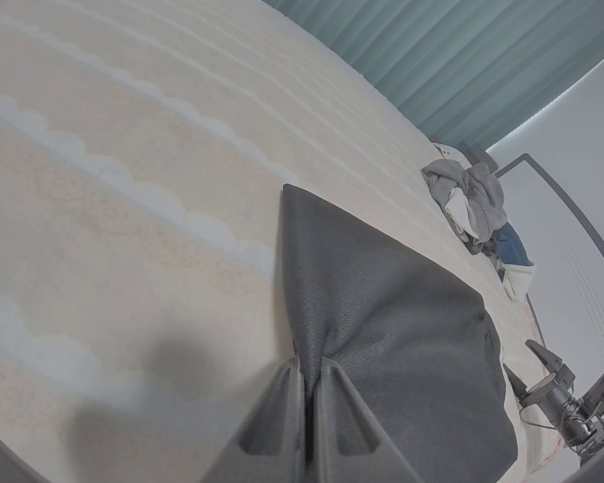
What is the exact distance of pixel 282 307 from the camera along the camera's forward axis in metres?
0.112

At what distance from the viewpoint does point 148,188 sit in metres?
0.099

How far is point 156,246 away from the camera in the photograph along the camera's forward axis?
0.090m

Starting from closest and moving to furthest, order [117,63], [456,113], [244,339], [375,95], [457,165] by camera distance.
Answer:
[244,339] → [117,63] → [457,165] → [375,95] → [456,113]

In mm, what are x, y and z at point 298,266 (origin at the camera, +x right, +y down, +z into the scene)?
(-2, 13, 121)

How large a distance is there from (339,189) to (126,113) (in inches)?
6.70

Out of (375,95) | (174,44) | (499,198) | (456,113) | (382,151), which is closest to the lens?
(174,44)

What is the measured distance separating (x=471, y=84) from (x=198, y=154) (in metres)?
1.784

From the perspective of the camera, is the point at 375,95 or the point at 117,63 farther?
the point at 375,95

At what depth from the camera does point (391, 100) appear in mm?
1345

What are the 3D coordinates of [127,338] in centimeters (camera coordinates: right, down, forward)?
(-6.0, 3.3, 6.7)

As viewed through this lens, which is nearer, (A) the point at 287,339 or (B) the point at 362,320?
(A) the point at 287,339

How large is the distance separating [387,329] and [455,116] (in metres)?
1.796

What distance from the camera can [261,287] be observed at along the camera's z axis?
11.1 cm

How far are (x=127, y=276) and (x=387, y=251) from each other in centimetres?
16.0

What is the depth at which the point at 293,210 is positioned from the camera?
142mm

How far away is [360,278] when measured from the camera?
0.141 m

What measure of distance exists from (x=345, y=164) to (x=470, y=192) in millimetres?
392

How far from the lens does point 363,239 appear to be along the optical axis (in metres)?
0.162

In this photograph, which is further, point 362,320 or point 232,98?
point 232,98

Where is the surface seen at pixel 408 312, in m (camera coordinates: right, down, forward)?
(0.076, 0.051, 0.157)

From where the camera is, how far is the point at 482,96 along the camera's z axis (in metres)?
1.152

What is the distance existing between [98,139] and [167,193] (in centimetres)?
4.9
